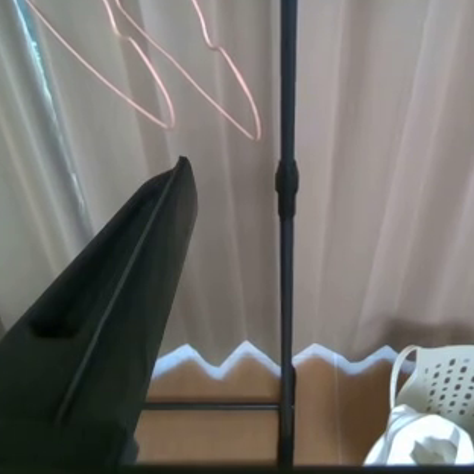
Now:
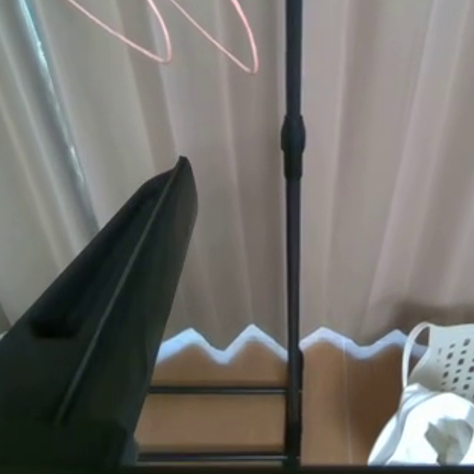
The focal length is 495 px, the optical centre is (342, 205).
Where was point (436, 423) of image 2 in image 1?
[422, 441]
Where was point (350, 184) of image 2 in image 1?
[341, 210]
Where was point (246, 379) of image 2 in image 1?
[240, 394]
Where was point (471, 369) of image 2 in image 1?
[457, 387]
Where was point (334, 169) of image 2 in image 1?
[327, 196]
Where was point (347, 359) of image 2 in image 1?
[338, 375]
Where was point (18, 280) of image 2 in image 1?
[20, 300]
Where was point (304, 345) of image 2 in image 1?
[297, 361]
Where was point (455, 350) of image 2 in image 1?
[441, 369]
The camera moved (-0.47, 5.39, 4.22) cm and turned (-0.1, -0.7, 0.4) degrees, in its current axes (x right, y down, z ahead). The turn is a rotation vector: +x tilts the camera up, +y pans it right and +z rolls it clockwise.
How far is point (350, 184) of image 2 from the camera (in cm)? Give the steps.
Same point in image 1: (341, 210)
Lens distortion: small
With the camera's turn undone = (341, 210) rotated by (0.1, 0.7, -0.4) degrees = (347, 209)
Disparity in y = 209 − 184 = 25 px
Pixels from centre = 209 − 205 = 4 px
Depth = (focal length × move down − pixels from centre × move ahead) / disparity = (495 × 5.39 − 4 × 4.22) / 25 = (2668.05 − 16.88) / 25 = 2651.17 / 25 = 106.0 cm
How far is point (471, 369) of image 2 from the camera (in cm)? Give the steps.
Same point in image 1: (457, 387)
Lens distortion: small
With the camera's turn undone = (457, 387) rotated by (0.1, 0.7, -0.4) degrees = (465, 386)
Disparity in y = 386 − 369 = 17 px
Pixels from centre = 386 − 205 = 181 px
Depth = (focal length × move down − pixels from centre × move ahead) / disparity = (495 × 5.39 − 181 × 4.22) / 17 = (2668.05 − 763.82) / 17 = 1904.23 / 17 = 112.0 cm
